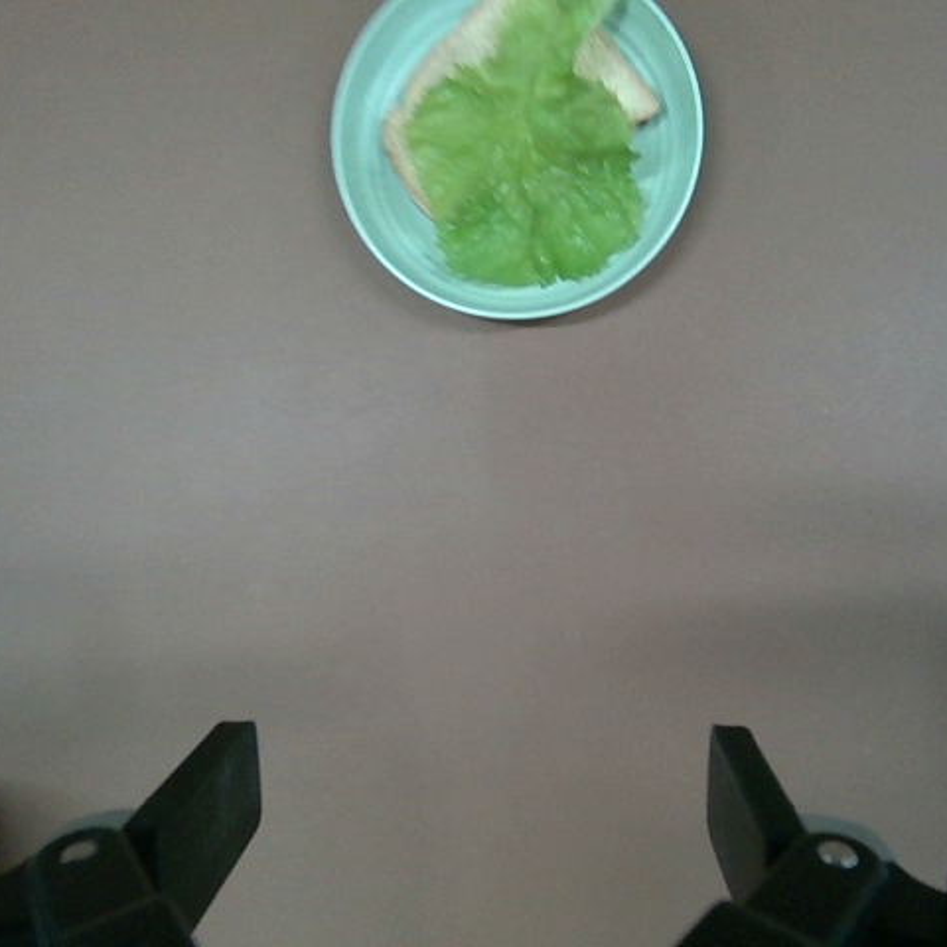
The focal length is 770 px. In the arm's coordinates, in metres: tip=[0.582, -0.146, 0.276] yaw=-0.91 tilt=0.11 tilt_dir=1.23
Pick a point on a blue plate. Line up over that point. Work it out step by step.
Blue plate: at (667, 188)
Spot straight below the gripper: (542, 593)
Error right in the image ≈ 0.072 m
Error up in the image ≈ 0.219 m
Image right, in the arm's axes = (cos(yaw), sin(yaw)) = (cos(-0.91), sin(-0.91)) = (0.614, -0.790)
Image up, in the arm's axes = (-sin(yaw), cos(yaw)) = (0.790, 0.614)
Move = error right × image right + error up × image up = 0.072 × (0.614, -0.790) + 0.219 × (0.790, 0.614) = (0.217, 0.078) m
Target = tip + move = (0.582, -0.146) + (0.217, 0.078) = (0.799, -0.068) m
Distance to move = √(0.217² + 0.078²) = 0.231 m
Lined up to begin with (within 0.02 m)? 0.231 ≥ 0.02, so no
